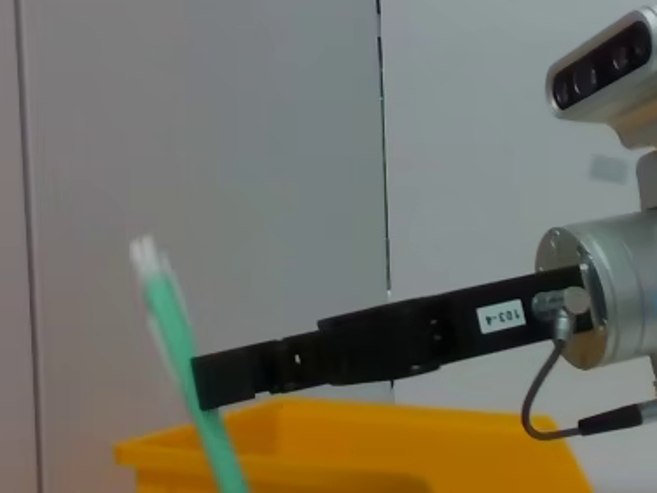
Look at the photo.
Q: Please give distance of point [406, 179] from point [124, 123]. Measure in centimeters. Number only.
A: 33.4
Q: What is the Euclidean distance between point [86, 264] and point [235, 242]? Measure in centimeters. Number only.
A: 14.2
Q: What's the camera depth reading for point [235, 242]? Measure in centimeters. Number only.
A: 73.9
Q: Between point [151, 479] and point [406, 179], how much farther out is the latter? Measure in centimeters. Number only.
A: 38.4
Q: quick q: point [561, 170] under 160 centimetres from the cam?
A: Yep
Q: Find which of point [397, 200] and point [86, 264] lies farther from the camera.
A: point [397, 200]
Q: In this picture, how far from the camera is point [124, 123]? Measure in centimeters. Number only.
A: 64.7
